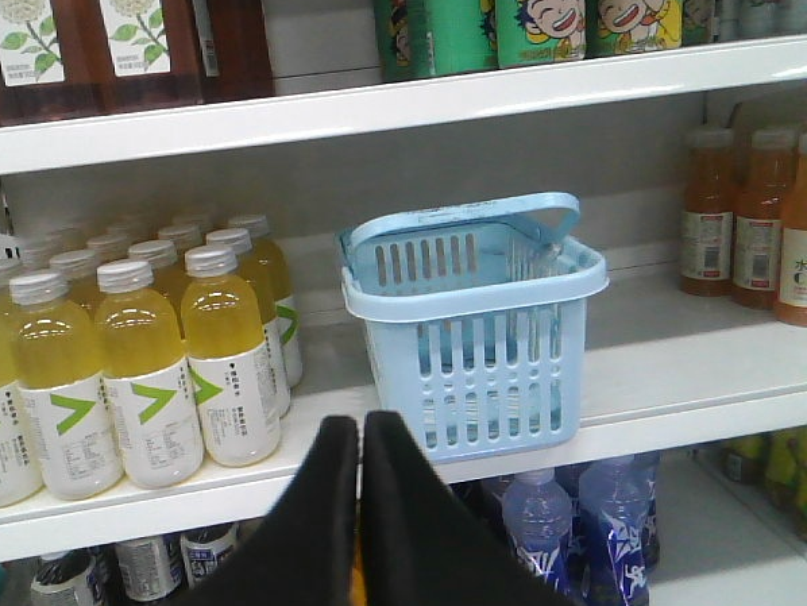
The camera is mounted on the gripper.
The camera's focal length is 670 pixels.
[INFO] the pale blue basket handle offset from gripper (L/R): right by 4.0 cm
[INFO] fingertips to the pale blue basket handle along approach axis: 35.6 cm
